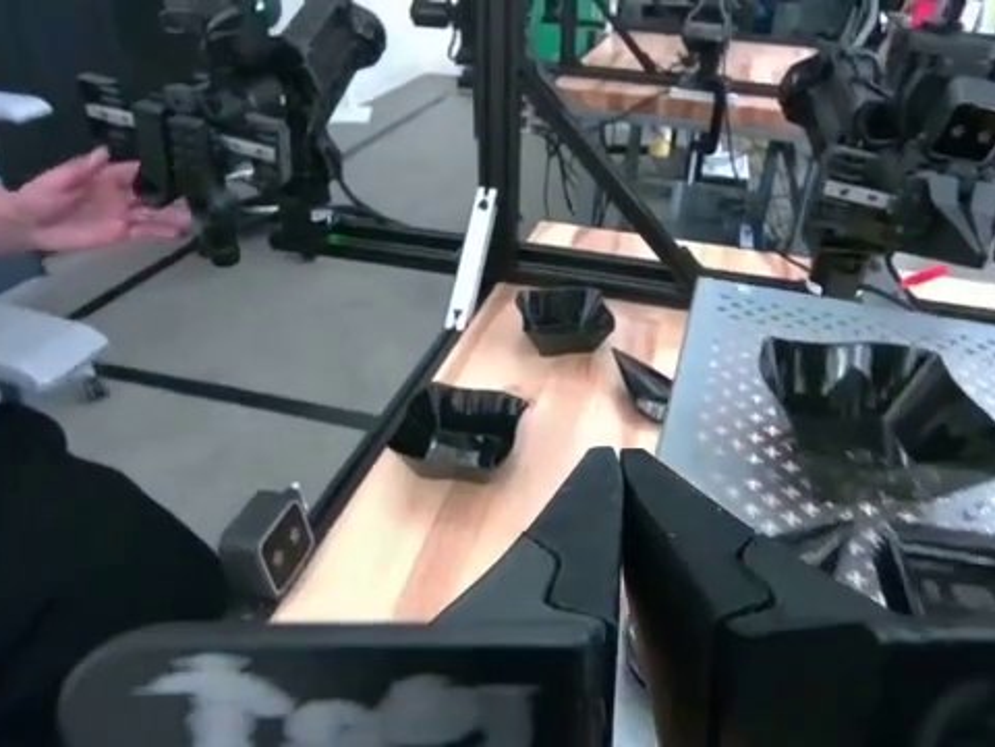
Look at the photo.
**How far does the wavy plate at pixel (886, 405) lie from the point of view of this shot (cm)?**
32 cm.

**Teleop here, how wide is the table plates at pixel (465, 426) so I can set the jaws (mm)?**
88 mm.

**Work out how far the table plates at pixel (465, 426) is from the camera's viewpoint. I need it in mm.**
527 mm.

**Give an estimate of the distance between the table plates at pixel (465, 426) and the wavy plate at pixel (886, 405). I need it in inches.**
12 in.

